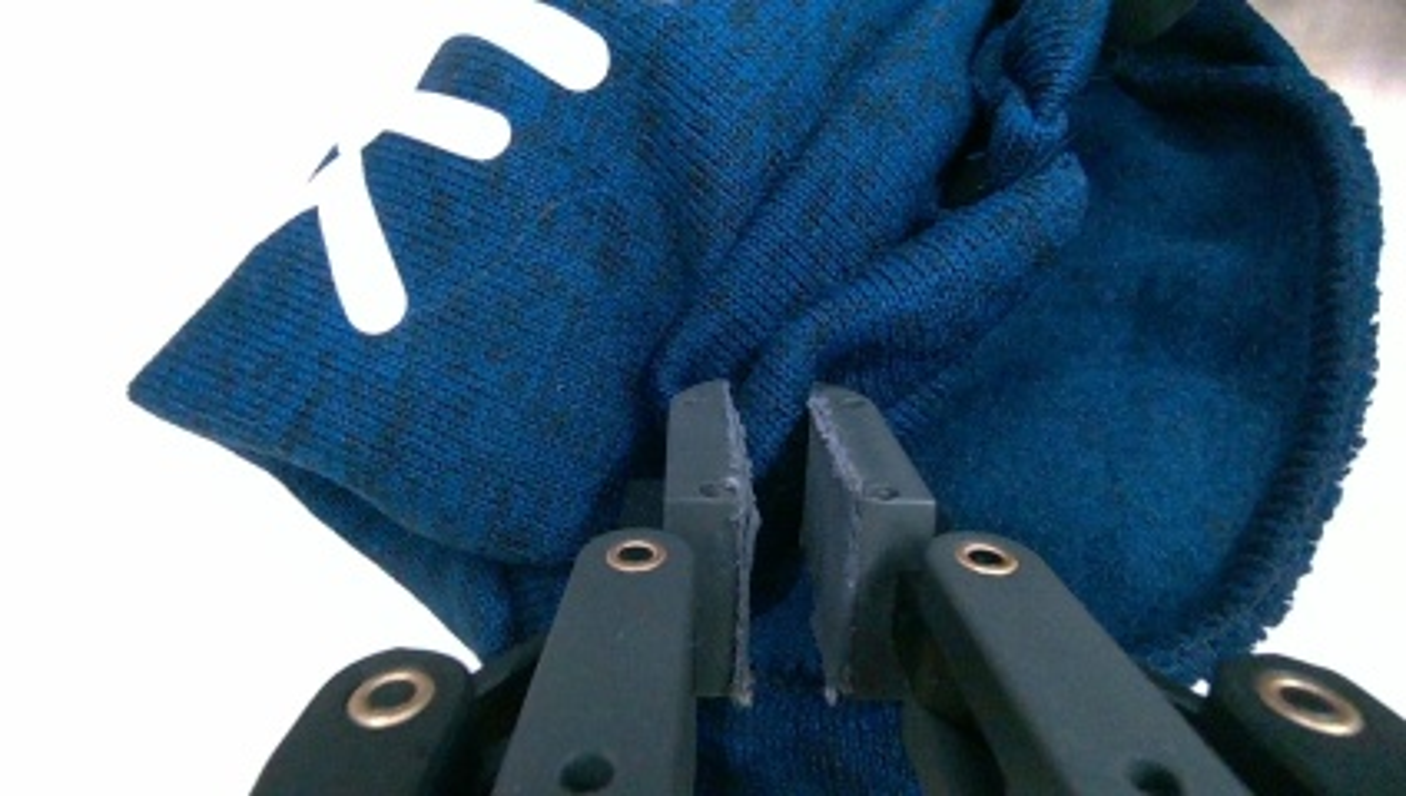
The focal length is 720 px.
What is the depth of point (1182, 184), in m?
0.143
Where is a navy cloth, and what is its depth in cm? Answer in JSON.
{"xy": [1092, 316], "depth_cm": 13.0}
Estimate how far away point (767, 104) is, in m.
0.107
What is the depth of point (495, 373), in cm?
9.6
